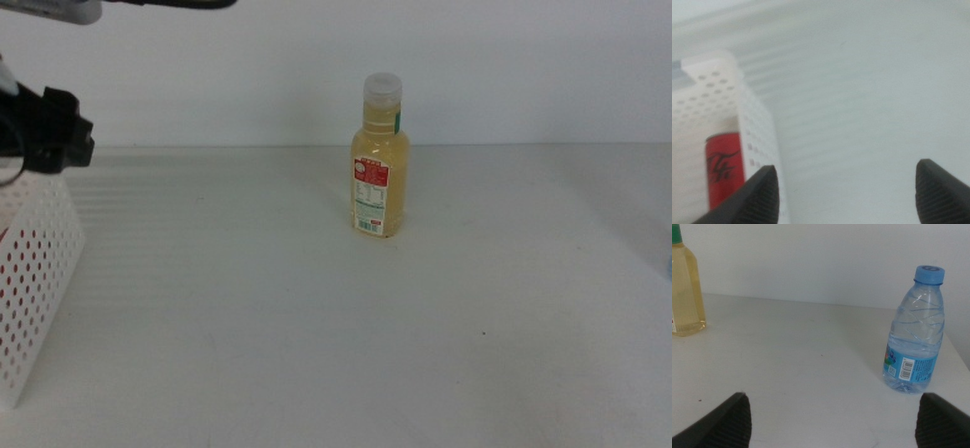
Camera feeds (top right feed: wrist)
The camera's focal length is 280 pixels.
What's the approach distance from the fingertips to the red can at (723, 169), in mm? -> 176 millimetres
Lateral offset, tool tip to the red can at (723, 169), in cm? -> Left by 13.5 centimetres
